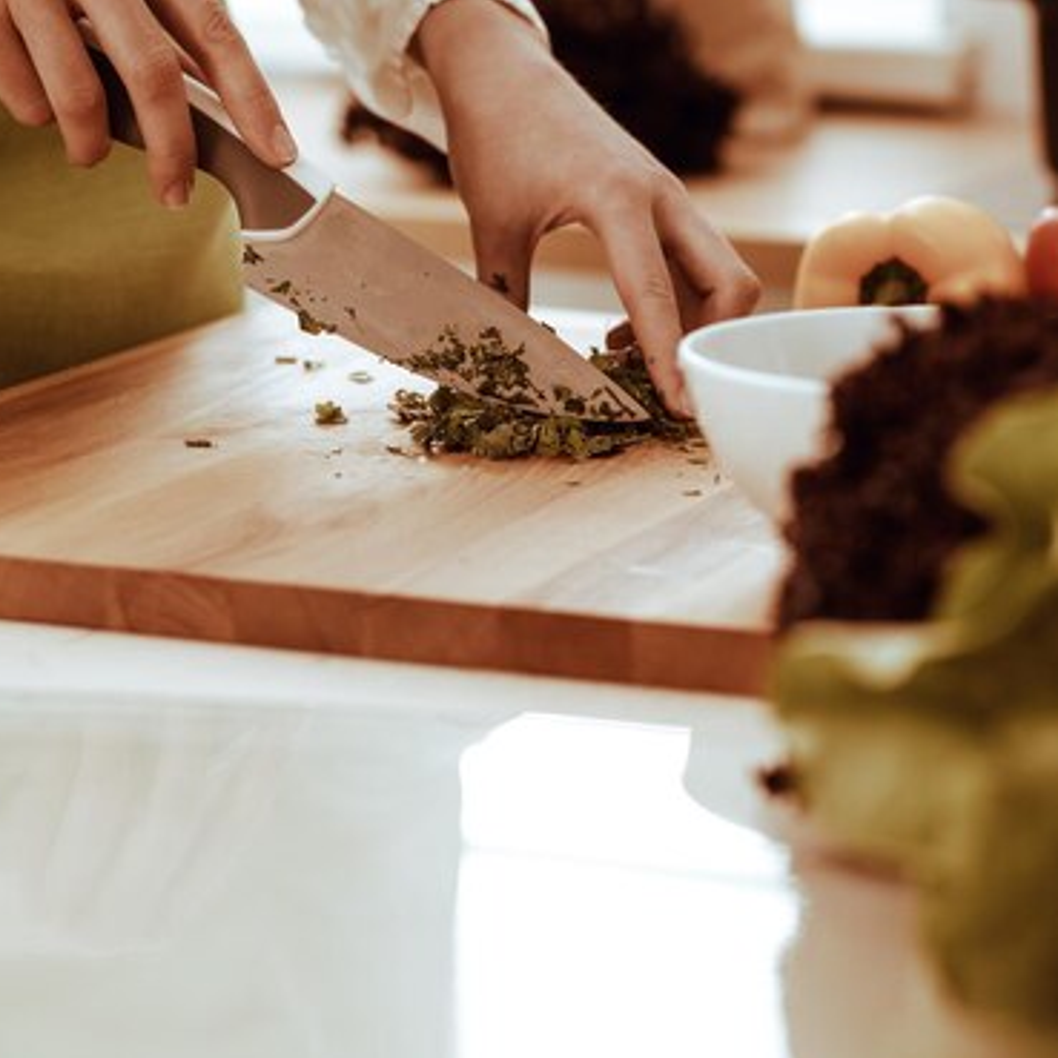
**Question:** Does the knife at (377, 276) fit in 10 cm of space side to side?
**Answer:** Yep

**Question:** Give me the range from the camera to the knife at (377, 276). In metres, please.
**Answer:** 1.615 m

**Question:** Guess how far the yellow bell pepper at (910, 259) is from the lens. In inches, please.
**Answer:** 69.6 in

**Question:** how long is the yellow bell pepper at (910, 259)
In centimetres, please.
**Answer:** 9.4 cm

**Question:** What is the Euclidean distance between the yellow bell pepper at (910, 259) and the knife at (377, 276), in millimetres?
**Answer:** 273 mm

